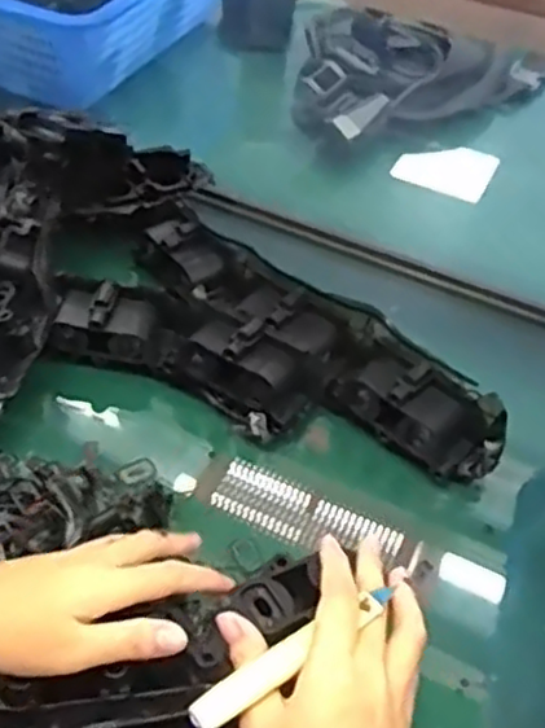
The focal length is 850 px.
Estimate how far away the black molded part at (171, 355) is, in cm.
59.4
